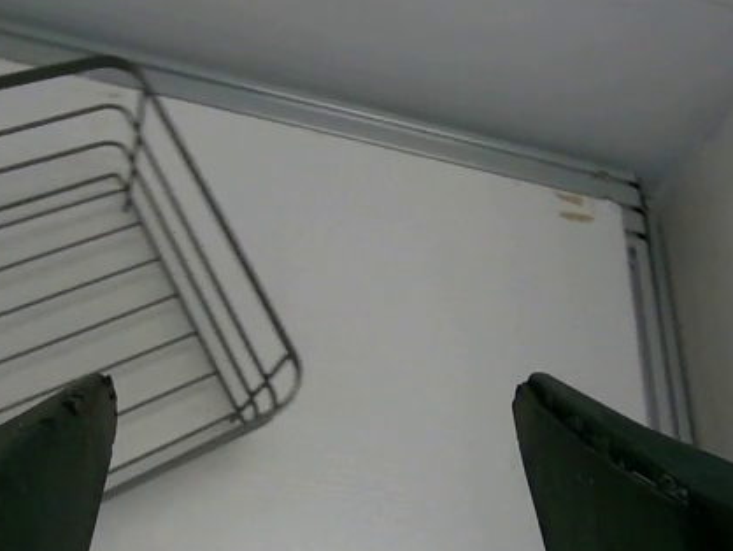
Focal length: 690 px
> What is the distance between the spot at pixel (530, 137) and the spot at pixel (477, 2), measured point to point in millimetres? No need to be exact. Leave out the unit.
150
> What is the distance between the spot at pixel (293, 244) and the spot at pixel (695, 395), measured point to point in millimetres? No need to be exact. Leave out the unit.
344
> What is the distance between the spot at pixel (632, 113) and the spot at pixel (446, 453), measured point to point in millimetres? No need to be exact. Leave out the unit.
351
